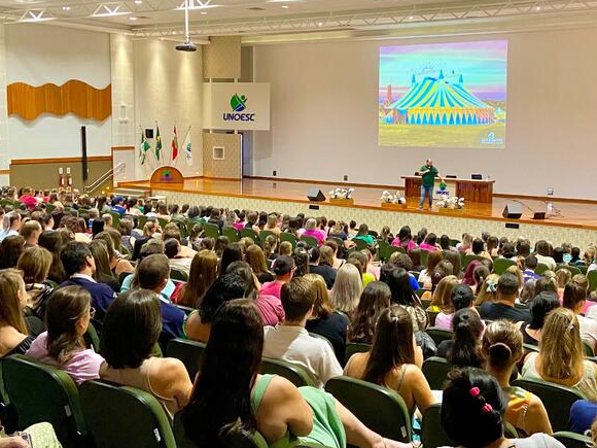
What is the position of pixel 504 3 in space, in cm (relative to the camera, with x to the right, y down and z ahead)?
(439, -469, 1562)

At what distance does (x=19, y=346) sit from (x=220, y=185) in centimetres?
1929

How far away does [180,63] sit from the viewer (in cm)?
2359

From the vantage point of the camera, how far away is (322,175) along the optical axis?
23092mm

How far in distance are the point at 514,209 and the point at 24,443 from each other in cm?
1426

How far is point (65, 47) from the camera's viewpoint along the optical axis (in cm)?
2045

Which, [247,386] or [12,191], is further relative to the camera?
[12,191]

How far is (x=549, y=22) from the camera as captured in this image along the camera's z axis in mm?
17842

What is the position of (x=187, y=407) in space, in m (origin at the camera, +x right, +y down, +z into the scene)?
(-0.38, 0.63, 2.58)

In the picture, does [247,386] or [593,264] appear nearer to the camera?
[247,386]

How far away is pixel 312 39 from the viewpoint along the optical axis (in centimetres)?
2215

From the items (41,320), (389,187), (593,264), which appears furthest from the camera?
(389,187)

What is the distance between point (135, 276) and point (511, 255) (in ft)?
21.3

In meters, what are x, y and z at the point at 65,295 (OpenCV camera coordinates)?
(-0.99, 0.30, 3.20)

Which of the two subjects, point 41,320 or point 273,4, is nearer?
point 41,320

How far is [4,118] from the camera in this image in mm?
19062

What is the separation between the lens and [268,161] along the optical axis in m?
24.3

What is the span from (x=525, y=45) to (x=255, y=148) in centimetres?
941

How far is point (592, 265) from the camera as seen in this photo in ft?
31.3

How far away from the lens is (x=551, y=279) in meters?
6.51

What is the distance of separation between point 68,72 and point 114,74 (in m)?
1.51

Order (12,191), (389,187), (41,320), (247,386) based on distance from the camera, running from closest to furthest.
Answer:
(247,386), (41,320), (12,191), (389,187)

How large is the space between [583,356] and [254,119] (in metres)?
19.9
